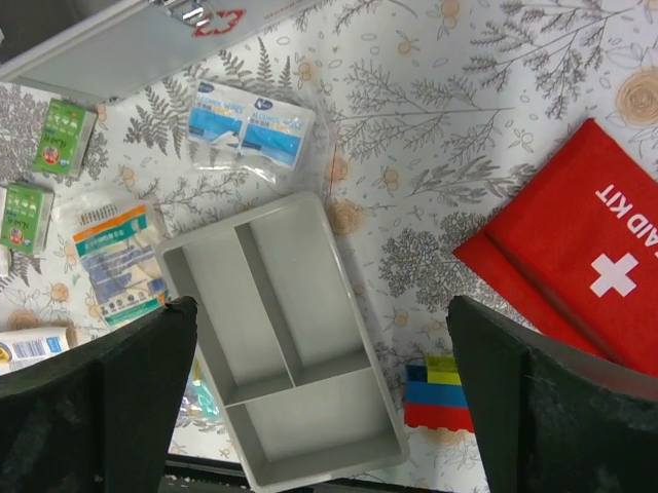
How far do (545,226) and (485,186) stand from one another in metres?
0.054

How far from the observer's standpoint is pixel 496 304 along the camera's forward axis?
0.364 metres

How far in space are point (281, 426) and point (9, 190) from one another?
0.322m

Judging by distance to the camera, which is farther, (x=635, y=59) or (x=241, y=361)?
(x=241, y=361)

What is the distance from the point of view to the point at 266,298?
36.9 centimetres

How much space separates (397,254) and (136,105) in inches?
10.02

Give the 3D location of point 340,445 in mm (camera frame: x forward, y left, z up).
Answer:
(401, -11, -181)

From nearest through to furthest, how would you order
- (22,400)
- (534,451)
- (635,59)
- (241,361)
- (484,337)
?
(22,400) → (534,451) → (484,337) → (635,59) → (241,361)

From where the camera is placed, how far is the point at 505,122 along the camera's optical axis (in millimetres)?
340

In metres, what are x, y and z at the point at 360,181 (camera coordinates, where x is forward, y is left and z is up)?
(0.362, -0.025, 0.053)

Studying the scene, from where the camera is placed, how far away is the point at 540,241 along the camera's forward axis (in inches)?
12.91

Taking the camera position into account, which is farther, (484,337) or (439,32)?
(439,32)

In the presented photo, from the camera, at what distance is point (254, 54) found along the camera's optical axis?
356mm

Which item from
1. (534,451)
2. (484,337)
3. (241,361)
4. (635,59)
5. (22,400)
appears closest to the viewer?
(22,400)

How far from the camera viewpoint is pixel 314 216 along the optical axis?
37.1cm

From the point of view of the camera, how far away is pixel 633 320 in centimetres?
33.3

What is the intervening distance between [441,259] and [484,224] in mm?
44

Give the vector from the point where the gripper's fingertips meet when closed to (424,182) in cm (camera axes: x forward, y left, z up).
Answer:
(20.7, -7.8, 7.1)

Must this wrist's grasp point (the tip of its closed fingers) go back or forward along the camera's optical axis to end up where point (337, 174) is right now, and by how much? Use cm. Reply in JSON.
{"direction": "forward", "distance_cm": 21.4}

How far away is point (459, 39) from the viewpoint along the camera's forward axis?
13.17 inches

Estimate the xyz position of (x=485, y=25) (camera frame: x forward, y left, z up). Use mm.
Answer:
(331, -116, 165)

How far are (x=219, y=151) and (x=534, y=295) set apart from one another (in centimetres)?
27.5

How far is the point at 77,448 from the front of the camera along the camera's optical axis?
0.256ft

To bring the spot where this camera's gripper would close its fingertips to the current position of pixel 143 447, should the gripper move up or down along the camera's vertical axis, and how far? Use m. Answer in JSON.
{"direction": "down", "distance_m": 0.028}

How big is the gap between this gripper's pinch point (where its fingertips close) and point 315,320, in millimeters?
242

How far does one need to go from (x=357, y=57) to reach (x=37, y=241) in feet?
1.061
